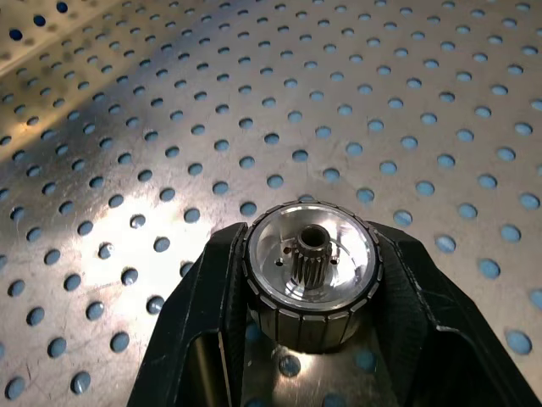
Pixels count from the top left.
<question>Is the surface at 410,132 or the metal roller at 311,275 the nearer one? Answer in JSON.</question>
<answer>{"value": "metal roller at 311,275"}</answer>
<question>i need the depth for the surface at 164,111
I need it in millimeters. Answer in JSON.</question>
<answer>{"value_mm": 158}</answer>
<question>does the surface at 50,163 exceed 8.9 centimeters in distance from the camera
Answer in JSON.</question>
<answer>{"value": true}</answer>
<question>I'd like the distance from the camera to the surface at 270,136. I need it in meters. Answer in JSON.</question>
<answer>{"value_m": 0.143}</answer>
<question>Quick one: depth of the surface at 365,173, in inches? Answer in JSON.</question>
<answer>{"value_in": 5.0}</answer>
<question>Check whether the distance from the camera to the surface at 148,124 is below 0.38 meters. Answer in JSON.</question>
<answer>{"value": true}</answer>
